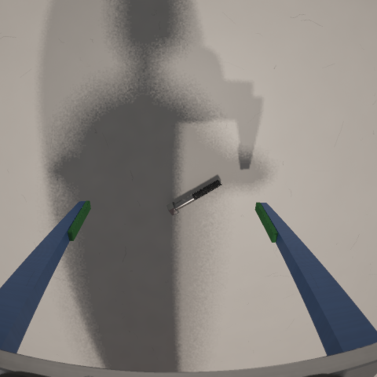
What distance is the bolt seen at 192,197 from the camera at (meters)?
0.178 m
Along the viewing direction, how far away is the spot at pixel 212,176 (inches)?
7.0 in
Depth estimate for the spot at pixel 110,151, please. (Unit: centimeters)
16.9 cm
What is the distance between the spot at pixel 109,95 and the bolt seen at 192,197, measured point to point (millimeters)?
81 mm
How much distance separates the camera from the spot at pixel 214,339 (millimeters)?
251 mm
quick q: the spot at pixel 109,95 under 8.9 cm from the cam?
No
